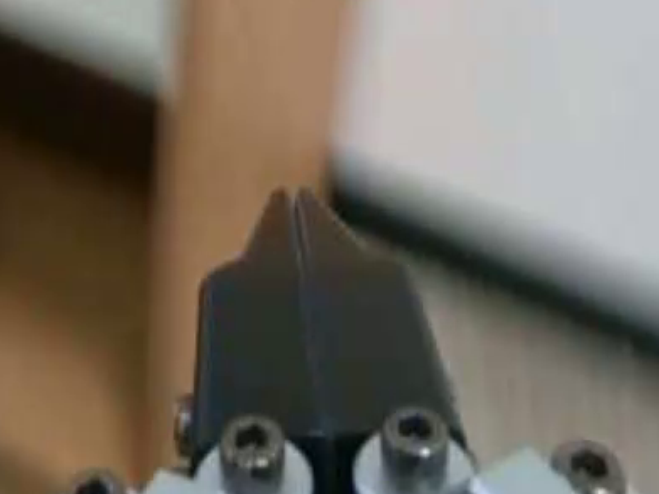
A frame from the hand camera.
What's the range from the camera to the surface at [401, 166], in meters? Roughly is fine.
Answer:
About 0.73 meters.
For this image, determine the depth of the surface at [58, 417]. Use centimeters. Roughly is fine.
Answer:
About 48 centimeters.
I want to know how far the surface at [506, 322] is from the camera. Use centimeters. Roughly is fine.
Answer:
About 72 centimeters.
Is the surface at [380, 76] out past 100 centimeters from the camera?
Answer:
No.
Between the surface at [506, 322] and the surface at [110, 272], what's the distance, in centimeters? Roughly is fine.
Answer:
About 34 centimeters.
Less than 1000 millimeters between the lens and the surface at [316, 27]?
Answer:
Yes.
